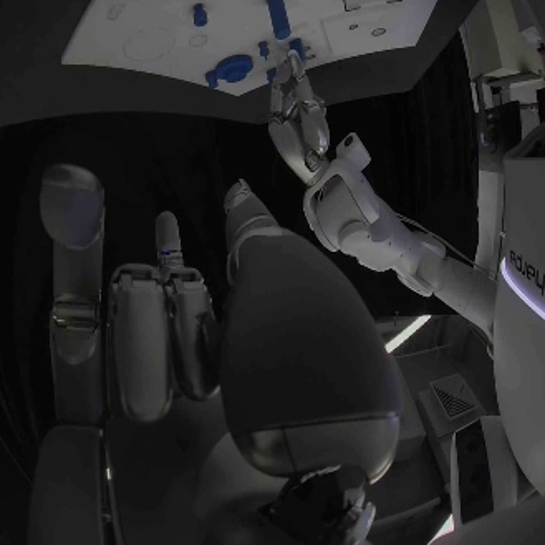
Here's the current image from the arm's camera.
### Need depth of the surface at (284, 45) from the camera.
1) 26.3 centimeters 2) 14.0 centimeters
1

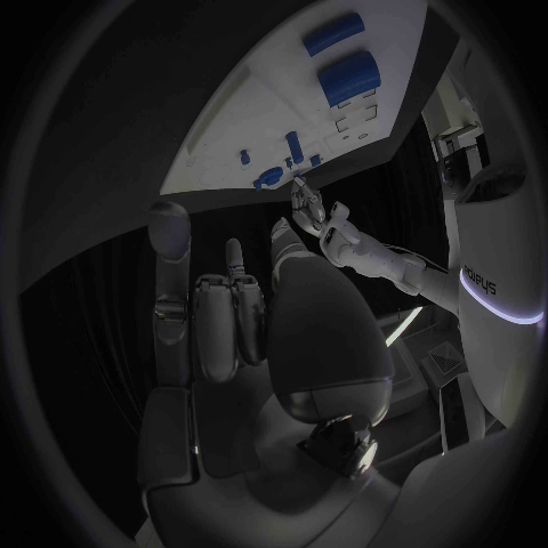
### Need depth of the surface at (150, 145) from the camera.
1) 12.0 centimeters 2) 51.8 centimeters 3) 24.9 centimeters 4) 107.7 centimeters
1

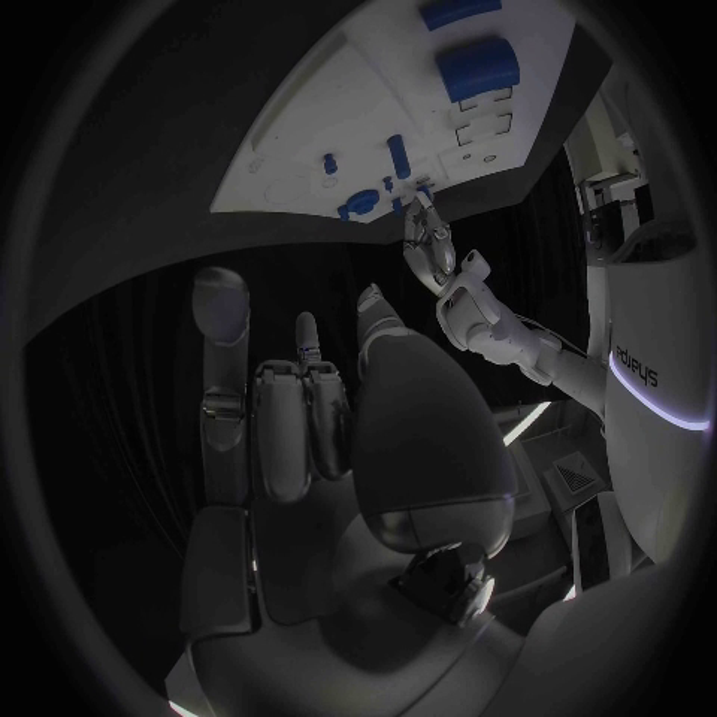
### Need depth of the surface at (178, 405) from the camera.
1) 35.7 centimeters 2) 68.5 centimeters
2

